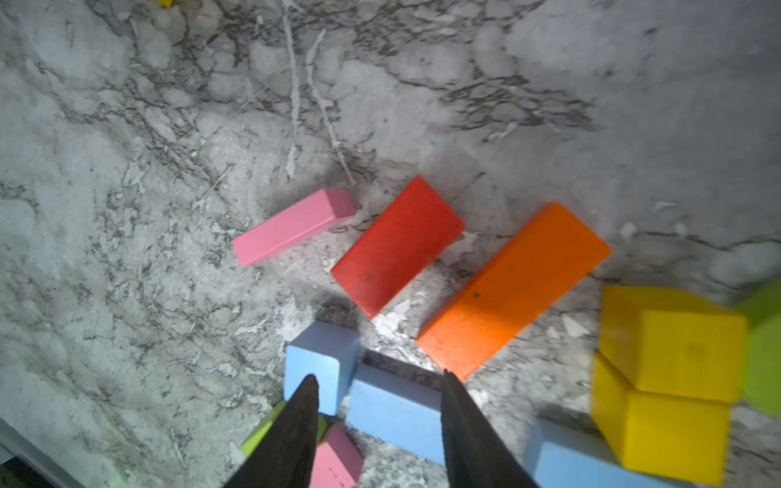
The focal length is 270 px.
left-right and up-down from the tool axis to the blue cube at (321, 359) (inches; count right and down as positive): [-1.2, 1.0]
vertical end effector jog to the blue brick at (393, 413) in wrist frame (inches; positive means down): 2.3
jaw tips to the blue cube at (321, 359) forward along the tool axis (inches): 1.4
